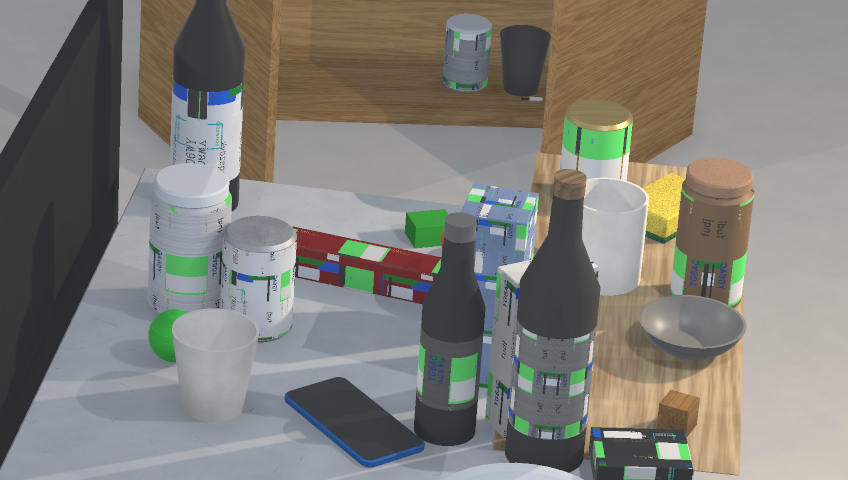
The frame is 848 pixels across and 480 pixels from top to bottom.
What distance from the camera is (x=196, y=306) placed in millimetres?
3390

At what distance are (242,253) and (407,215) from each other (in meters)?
0.310

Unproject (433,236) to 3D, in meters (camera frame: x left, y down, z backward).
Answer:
(-0.010, -0.004, -3.575)

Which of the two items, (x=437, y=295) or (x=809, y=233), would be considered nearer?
(x=437, y=295)

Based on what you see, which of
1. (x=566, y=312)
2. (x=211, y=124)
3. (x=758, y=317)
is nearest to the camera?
(x=566, y=312)

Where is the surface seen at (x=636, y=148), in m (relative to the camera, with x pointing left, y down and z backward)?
(-0.333, -0.143, -5.233)

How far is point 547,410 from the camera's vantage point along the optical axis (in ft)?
10.342

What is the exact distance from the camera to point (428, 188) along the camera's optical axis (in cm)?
515.5

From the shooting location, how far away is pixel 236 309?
11.024 feet

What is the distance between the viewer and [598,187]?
3.535 m

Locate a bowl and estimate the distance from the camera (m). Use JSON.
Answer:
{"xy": [691, 326], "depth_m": 3.448}

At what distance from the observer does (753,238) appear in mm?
5077

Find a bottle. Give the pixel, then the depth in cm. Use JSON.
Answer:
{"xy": [555, 340], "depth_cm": 311.6}

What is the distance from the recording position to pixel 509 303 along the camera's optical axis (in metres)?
3.181

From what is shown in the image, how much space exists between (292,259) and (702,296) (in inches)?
17.28

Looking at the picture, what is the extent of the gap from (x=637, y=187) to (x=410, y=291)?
0.268 m

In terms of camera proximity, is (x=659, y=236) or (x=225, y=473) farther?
(x=659, y=236)

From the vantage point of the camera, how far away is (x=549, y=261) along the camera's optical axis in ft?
10.167

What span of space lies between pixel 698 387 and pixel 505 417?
0.232 meters
